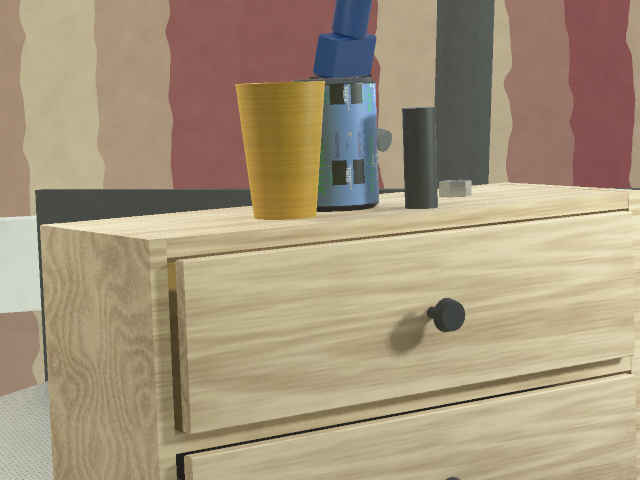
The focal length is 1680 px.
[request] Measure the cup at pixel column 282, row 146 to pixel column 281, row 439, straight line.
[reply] 0.23 m
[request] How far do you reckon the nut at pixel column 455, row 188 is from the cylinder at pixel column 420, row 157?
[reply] 0.12 m
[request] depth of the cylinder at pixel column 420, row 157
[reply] 1.39 m
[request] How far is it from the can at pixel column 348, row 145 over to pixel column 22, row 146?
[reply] 2.60 m
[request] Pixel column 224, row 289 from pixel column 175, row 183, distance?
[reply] 2.77 m
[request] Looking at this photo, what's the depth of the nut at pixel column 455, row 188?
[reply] 1.50 m
